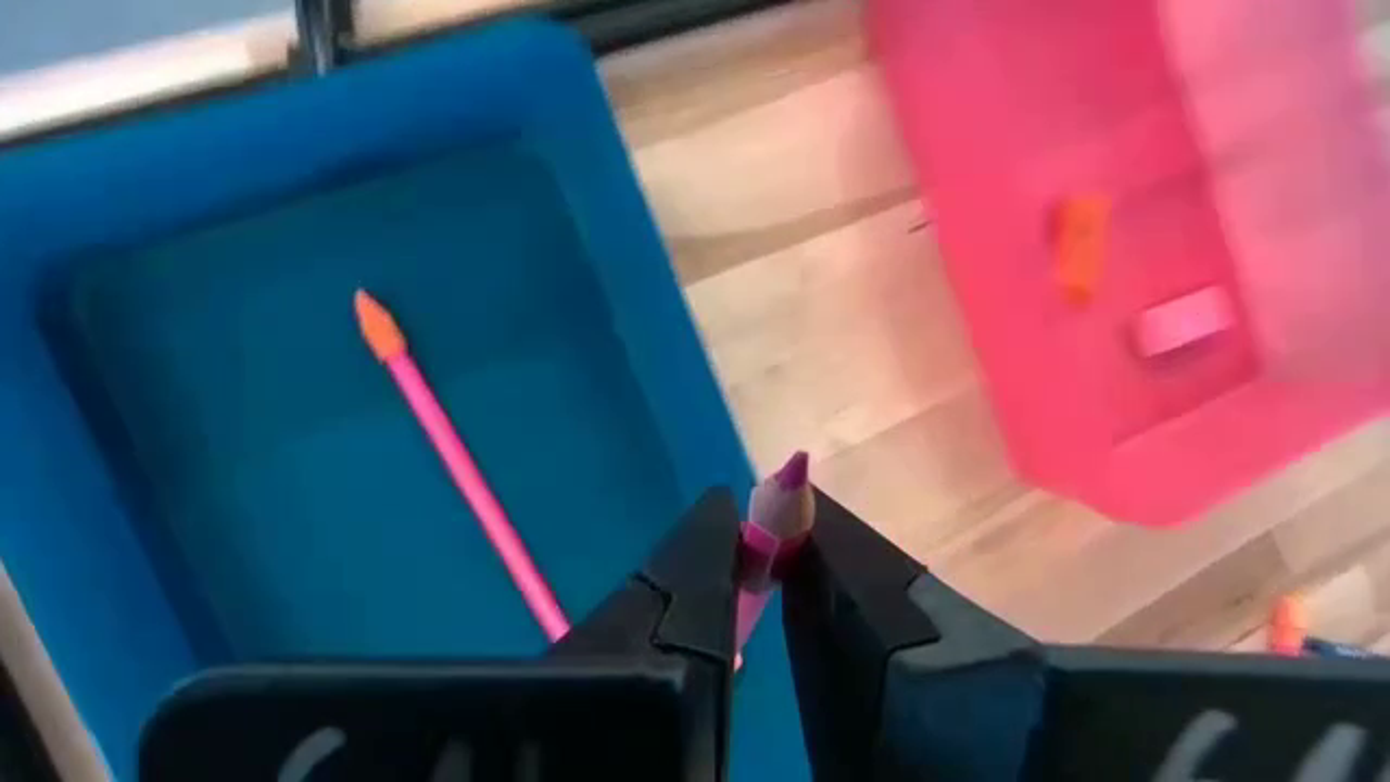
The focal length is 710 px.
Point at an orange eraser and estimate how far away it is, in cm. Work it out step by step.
Location: (1082, 213)
Opposite edges: (1072, 300), (1085, 196)
Apparent span = sqrt((1085 - 1072)^2 + (300 - 196)^2) = 105 px
Physical span ≈ 4.8 cm
Distance from the camera = focal length * physical span / apparent span = 710 * 4.8 / 105 = 32.5 cm
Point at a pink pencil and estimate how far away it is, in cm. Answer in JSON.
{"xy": [383, 335], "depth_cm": 24.9}
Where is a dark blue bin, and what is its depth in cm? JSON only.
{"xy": [239, 524], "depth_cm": 23.8}
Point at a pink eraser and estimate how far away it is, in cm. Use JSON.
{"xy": [1180, 322], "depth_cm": 34.1}
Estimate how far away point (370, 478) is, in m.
0.248
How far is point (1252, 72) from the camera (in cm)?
33.1
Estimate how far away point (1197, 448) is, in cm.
32.3
